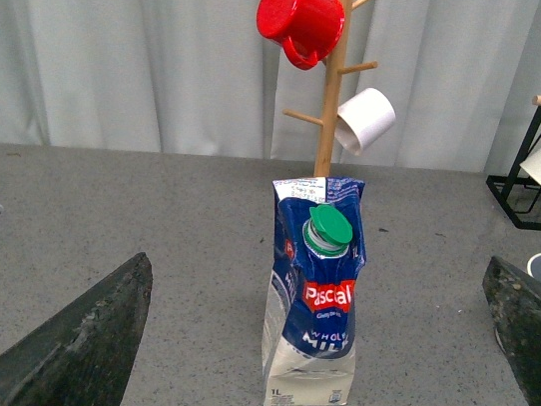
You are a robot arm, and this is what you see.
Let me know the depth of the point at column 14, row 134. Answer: Estimated at 71.7 cm.
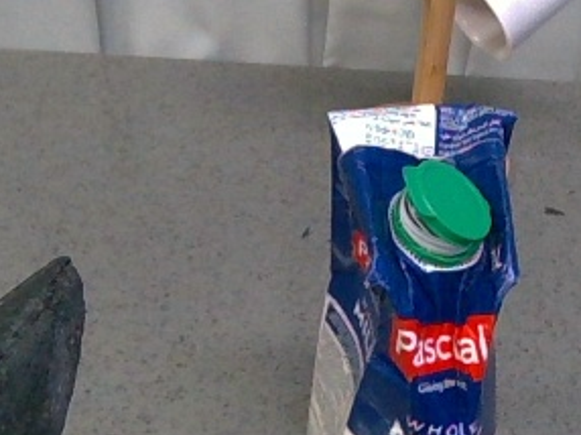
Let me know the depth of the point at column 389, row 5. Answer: Estimated at 66.4 cm.
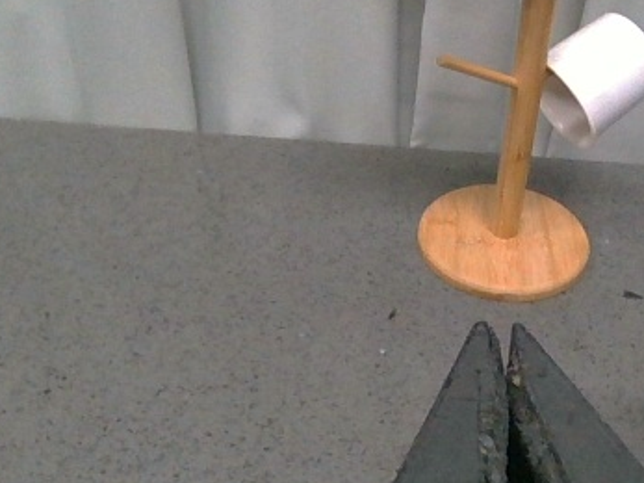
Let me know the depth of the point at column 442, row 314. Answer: Estimated at 49.8 cm.
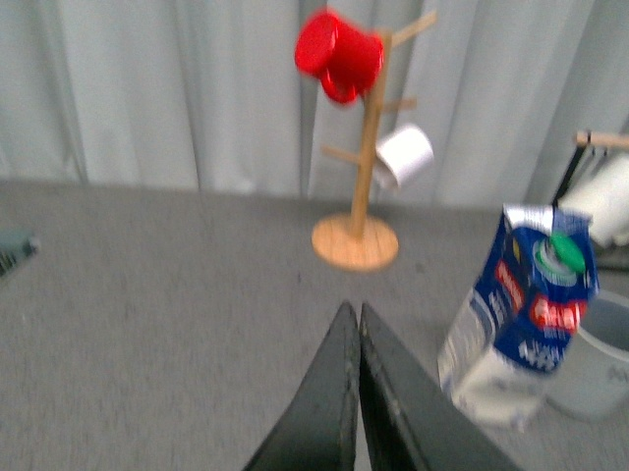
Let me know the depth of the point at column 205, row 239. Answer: Estimated at 58.2 cm.
